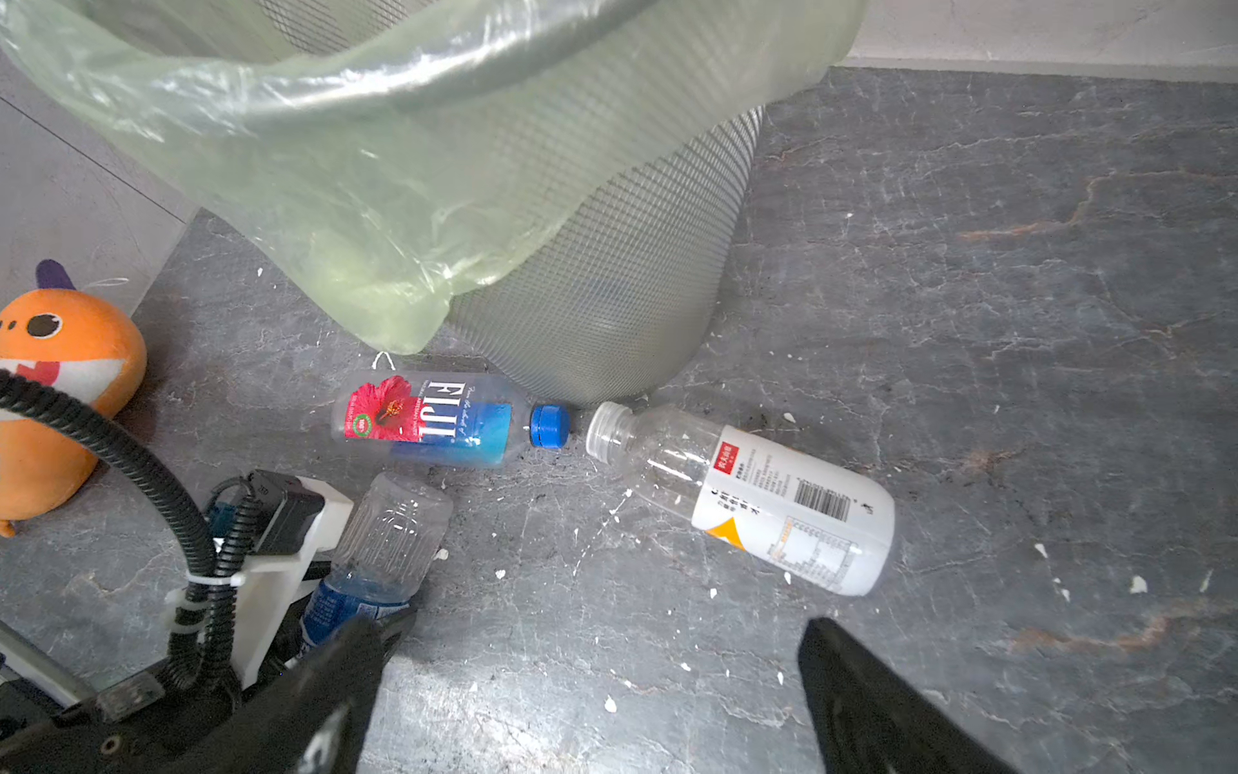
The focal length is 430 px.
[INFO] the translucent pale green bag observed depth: 0.113 meters.
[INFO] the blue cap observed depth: 0.311 meters.
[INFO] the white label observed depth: 0.251 meters.
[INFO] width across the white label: 0.062 meters.
